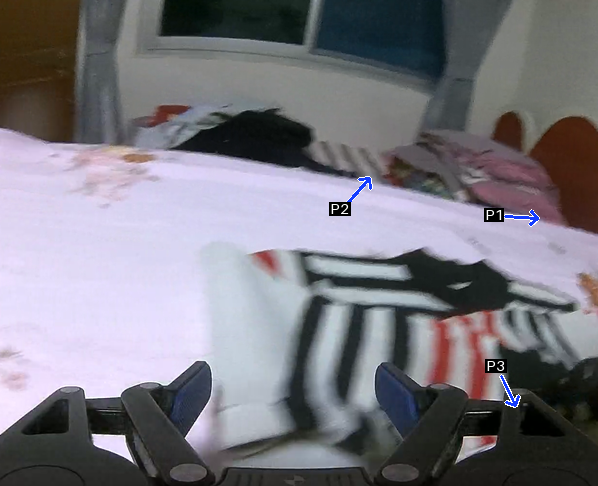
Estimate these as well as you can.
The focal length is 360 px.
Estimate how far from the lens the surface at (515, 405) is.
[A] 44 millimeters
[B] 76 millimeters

B

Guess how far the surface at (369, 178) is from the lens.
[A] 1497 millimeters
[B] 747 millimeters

A

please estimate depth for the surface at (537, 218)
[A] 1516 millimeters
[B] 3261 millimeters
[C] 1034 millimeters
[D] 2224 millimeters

C

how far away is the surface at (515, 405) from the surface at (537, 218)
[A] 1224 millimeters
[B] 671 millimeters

A

